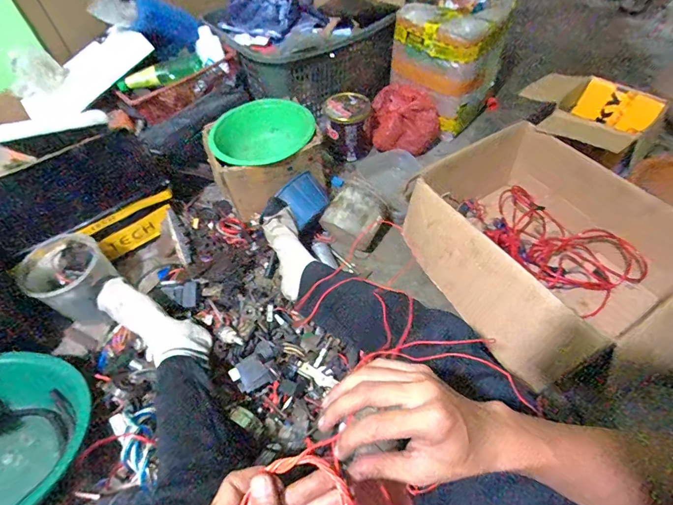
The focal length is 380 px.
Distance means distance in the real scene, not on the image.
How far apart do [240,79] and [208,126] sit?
0.608 ft

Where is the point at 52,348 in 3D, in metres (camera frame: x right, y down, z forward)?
(-0.659, 0.222, 0.881)

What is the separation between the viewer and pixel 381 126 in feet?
3.92

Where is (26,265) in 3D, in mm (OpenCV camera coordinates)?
(-713, 29, 873)

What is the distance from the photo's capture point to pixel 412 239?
910 mm

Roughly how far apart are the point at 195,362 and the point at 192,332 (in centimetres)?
7.3

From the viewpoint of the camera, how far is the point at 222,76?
1090 millimetres

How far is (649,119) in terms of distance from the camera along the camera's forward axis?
1.01 m

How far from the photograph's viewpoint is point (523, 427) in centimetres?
32.1

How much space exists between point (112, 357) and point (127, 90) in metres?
0.67

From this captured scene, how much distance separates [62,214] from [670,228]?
1351mm

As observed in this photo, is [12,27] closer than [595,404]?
No

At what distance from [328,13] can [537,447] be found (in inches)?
50.07

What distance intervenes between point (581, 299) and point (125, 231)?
1136 millimetres

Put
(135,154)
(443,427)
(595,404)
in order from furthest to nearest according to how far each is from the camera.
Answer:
(135,154), (595,404), (443,427)

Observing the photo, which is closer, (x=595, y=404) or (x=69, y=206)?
(x=595, y=404)

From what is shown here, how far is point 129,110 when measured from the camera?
1.01 meters

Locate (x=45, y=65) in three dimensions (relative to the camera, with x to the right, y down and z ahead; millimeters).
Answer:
(-683, -440, 892)

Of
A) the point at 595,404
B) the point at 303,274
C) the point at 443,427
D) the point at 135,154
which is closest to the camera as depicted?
the point at 443,427

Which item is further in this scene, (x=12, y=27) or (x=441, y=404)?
(x=12, y=27)

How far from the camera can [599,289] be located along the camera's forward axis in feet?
2.81

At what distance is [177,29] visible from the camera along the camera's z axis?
1.01 m

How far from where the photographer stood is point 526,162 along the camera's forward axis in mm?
952
